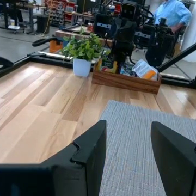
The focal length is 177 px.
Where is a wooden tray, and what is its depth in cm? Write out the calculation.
Pixel: (126, 80)
Endpoints: (92, 80), (160, 84)
Size in pixels = sqrt((160 - 92)^2 + (84 - 80)^2) = 68 px
True size ≈ 24.2 cm
Depth = focal length * true size / size in pixels = 177 * 24.2 / 68 = 63.0 cm
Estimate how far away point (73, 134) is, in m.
0.363
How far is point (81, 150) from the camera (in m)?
0.067
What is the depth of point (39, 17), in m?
4.636
